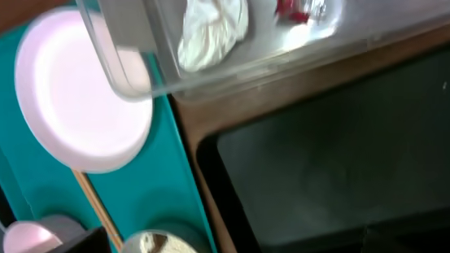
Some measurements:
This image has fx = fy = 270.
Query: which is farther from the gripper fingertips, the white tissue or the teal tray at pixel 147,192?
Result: the teal tray
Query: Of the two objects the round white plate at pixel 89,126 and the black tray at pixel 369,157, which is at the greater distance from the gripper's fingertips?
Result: the round white plate
